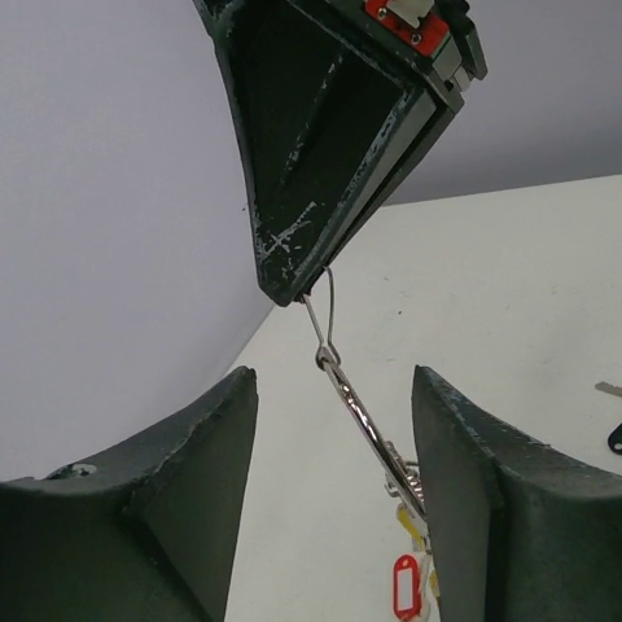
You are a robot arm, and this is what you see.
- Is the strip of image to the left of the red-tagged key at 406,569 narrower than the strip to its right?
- no
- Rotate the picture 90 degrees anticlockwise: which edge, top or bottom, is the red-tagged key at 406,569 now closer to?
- top
